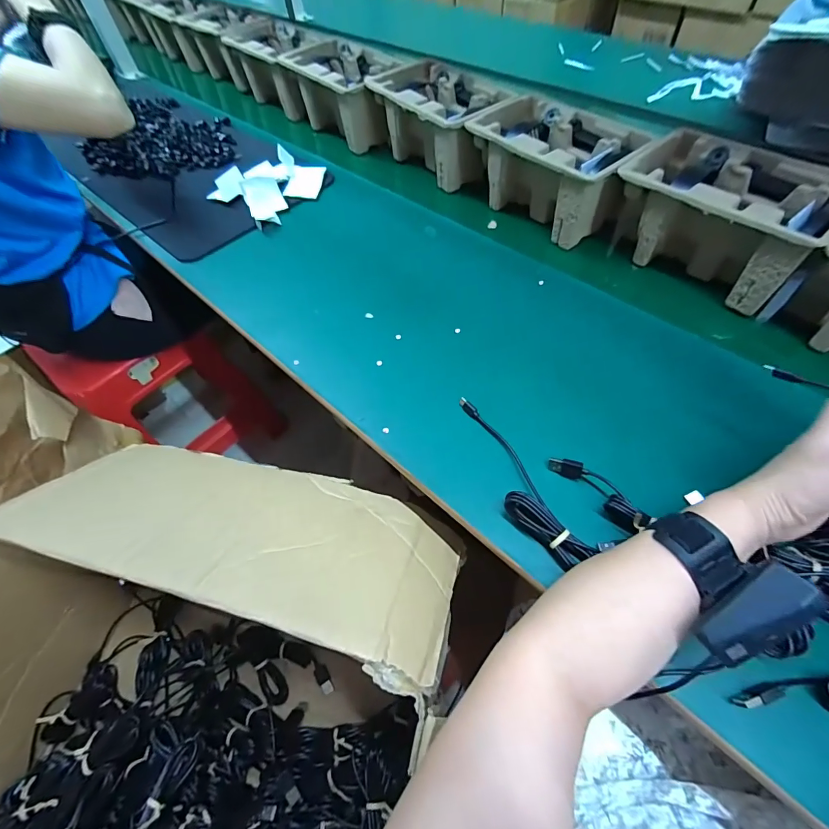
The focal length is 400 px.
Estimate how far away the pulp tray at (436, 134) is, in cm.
68.9
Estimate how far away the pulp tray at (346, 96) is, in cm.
77.3
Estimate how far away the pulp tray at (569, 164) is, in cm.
59.2
